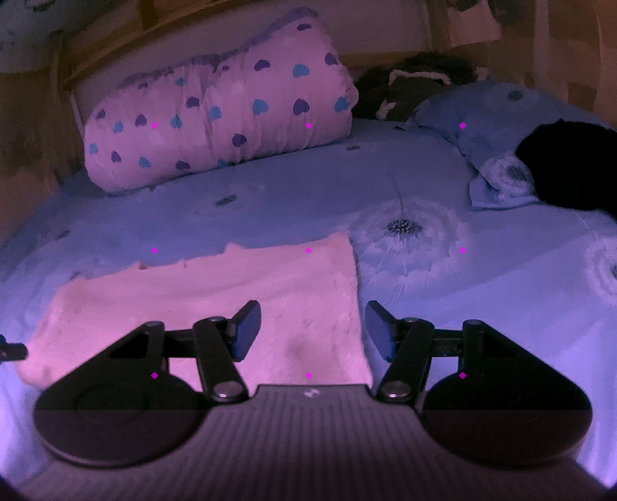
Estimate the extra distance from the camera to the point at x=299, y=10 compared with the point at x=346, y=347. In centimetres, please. 50.3 centimeters
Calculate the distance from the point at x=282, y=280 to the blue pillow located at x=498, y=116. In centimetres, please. 59.8 centimeters
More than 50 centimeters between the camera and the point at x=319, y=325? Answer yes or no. no
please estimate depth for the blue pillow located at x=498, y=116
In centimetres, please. 51.1 centimeters
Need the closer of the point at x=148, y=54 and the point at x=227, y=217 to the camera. the point at x=227, y=217
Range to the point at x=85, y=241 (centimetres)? 55.7 centimeters
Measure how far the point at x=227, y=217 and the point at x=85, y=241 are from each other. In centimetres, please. 42.3 centimeters
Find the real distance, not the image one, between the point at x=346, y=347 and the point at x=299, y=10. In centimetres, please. 95.6 centimeters
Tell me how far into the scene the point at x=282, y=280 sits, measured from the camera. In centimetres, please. 29.8 centimeters
